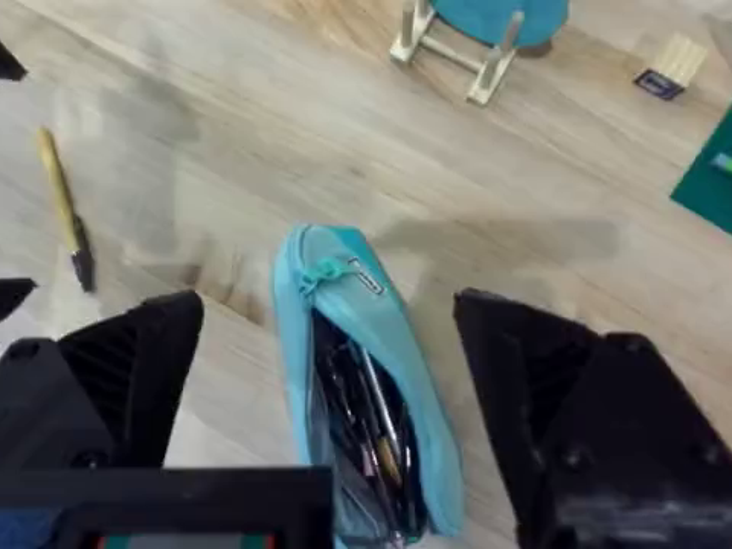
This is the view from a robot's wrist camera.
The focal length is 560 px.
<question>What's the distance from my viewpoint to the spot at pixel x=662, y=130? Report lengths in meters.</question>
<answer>Roughly 0.427 meters</answer>
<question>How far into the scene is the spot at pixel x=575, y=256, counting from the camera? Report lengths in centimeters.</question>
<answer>Roughly 43.1 centimeters</answer>
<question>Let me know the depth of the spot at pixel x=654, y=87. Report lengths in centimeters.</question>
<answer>Roughly 41.6 centimeters</answer>
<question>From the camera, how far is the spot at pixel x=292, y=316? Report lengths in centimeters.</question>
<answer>Roughly 35.9 centimeters</answer>
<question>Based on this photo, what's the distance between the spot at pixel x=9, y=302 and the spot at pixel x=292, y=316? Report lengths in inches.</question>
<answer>Roughly 6.4 inches</answer>
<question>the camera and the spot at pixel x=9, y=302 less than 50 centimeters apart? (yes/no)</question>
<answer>Yes</answer>
